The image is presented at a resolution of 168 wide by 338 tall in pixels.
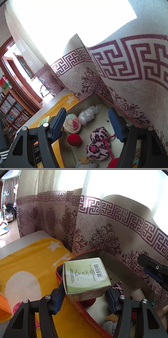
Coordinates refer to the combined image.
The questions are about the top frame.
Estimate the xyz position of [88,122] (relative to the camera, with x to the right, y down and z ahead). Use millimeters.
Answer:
(15, 137, 255)

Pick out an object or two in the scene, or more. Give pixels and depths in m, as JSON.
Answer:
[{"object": "pink leopard plush", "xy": [99, 143], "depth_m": 0.140}, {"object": "red ball", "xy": [74, 139], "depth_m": 0.179}, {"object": "pastel rolled sock", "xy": [72, 123], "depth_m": 0.228}]

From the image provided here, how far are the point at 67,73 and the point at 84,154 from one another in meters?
0.26

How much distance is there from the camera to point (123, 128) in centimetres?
6.5

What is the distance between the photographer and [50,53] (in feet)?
0.72

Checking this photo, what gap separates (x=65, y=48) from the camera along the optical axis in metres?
0.22

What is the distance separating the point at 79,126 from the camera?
229mm

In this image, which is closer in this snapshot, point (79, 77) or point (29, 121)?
point (79, 77)

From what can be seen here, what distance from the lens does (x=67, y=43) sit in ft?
0.68

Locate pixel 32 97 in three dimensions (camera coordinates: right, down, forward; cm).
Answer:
(-130.8, 31.6, 168.6)

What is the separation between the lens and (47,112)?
481mm

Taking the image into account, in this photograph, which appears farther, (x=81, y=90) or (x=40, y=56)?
(x=40, y=56)

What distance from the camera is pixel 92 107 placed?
0.26 meters

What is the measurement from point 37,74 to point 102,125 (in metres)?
0.57

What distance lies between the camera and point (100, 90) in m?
0.28

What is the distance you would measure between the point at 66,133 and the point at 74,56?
0.903 ft

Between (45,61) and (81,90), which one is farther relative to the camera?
(45,61)

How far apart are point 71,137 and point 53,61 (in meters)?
0.23
